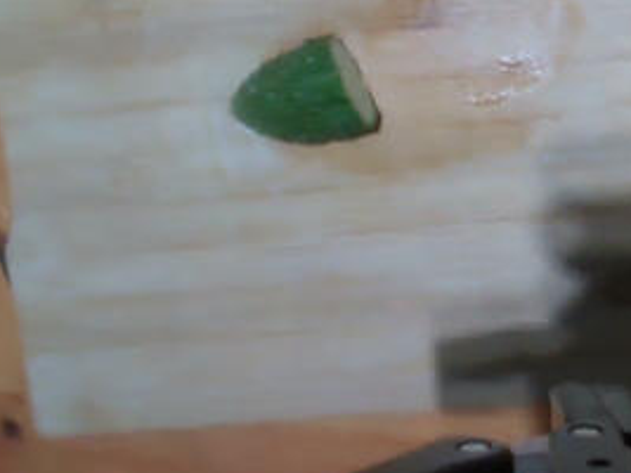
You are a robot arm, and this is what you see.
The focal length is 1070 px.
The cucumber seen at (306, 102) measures 4.5 cm across.
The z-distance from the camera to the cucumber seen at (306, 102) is 37.7 cm.
